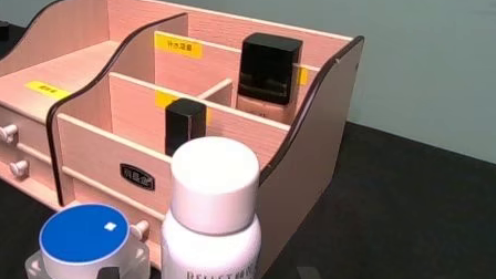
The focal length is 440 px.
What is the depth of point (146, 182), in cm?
28.8
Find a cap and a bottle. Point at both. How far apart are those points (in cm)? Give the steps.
Cap: at (214, 169), depth ~ 16.9 cm
Bottle: at (210, 234), depth ~ 16.9 cm
Offset in the image plane ~ 2.5 cm
Depth offset = 16.9 - 16.9 = 0.0 cm
Distance = sqrt(offset in the image plane**2 + depth offset**2) = sqrt(2.5**2 + 0.0**2) = 2.5 cm
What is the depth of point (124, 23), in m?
0.471
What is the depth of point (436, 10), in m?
0.428
